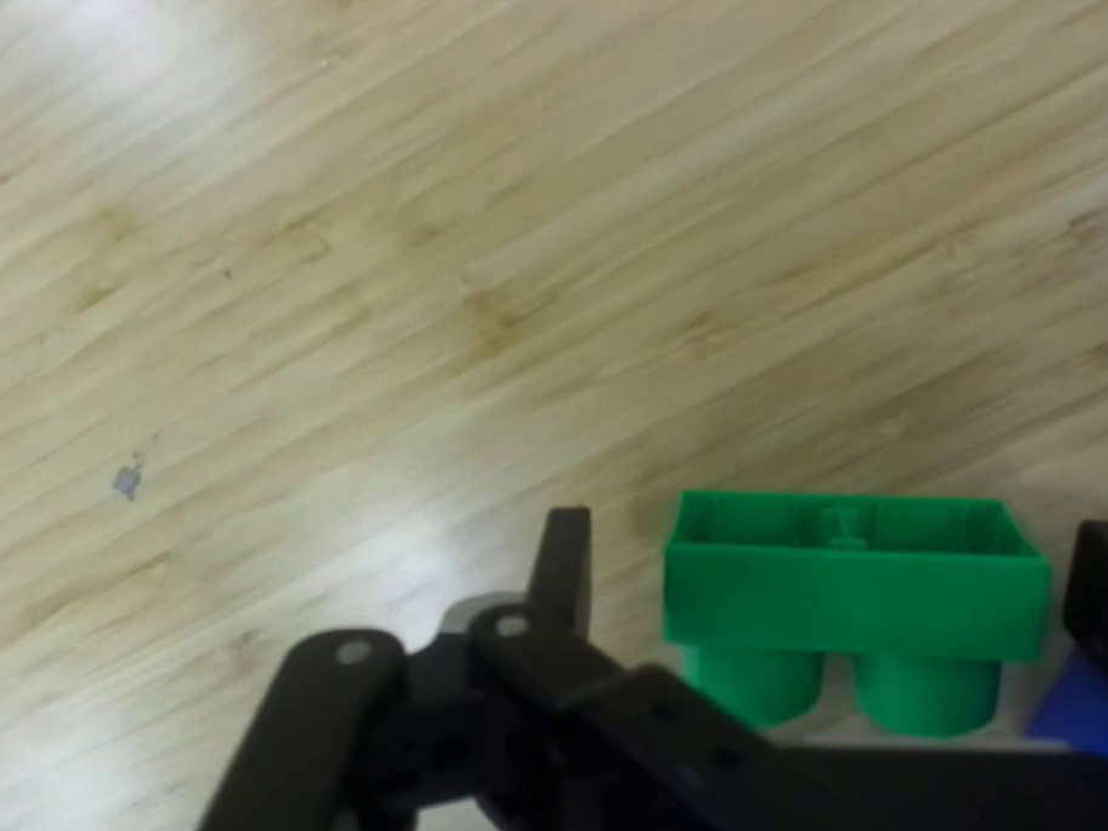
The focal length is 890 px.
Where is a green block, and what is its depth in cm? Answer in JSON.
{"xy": [899, 580], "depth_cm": 13.4}
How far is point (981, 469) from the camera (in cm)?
16.9
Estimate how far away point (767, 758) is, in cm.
8.5
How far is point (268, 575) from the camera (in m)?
0.185
